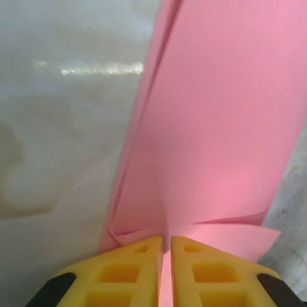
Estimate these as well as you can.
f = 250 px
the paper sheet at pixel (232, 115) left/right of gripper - right
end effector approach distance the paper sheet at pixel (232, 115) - 2cm
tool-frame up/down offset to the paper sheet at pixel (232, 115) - up by 4cm
